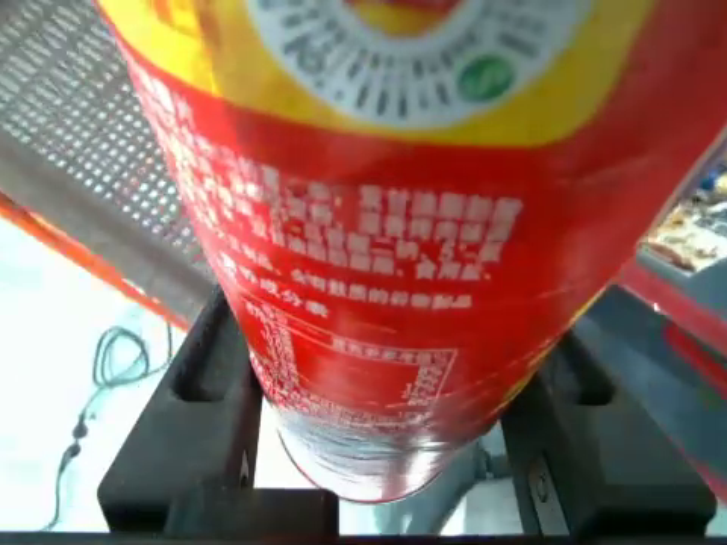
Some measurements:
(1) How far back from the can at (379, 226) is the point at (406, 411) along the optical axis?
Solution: 1.2 inches
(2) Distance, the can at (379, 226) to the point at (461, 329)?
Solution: 0.7 inches
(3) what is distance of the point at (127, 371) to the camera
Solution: 43.8 inches
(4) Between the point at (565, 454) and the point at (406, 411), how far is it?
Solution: 0.9 inches
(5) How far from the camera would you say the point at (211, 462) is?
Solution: 2.7 inches
